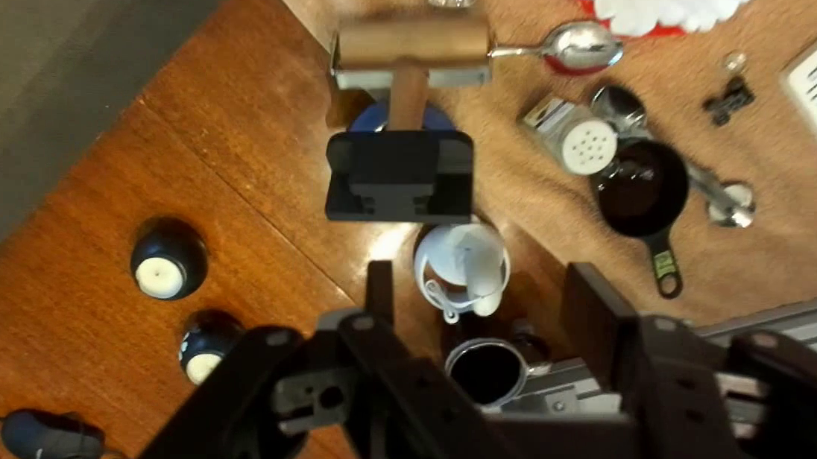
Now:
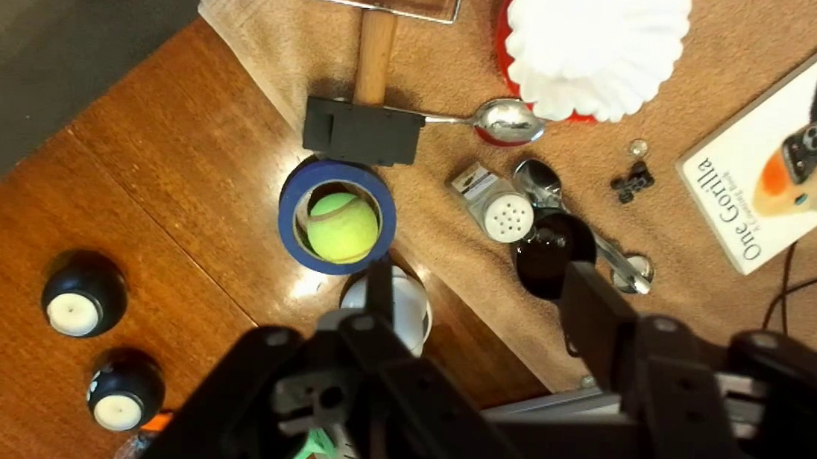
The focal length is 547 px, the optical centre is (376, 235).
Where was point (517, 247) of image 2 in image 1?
[599, 183]
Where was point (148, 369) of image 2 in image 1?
[233, 328]
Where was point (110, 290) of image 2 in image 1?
[191, 254]
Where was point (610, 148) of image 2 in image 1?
[701, 65]
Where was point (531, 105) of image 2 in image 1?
[607, 22]
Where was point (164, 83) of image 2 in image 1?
[224, 43]
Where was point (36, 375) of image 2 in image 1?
[133, 339]
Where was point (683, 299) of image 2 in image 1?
[793, 230]
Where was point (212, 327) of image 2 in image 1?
[290, 286]
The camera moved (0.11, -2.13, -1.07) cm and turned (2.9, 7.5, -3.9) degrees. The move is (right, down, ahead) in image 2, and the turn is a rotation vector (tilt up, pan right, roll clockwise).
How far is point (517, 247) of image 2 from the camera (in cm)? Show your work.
Match in image 1: (599, 183)
Lens distortion: small
With the camera's turn undone = (599, 183) rotated by (-2.9, -7.5, 3.9) degrees = (521, 225)
Parallax in y = 225 - 247 = -22 px
Pixels from centre = 225 - 235 = -10 px
Depth = (focal length * move down - pixels from centre * move ahead) / parallax = (547 * (-2.13) - (-10) * (-1.07)) / (-22) = (-1165.11 - 10.7) / (-22) = -1175.81 / (-22) = 53.4 cm
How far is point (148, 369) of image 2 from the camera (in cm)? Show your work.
Match in image 1: (233, 328)
Lens distortion: small
With the camera's turn undone = (233, 328) rotated by (-2.9, -7.5, 3.9) degrees = (144, 349)
Parallax in y = 349 - 369 = -20 px
Pixels from centre = 349 - 235 = 114 px
Depth = (focal length * move down - pixels from centre * move ahead) / parallax = (547 * (-2.13) - 114 * (-1.07)) / (-20) = (-1165.11 - (-121.98)) / (-20) = -1043.13 / (-20) = 52.2 cm
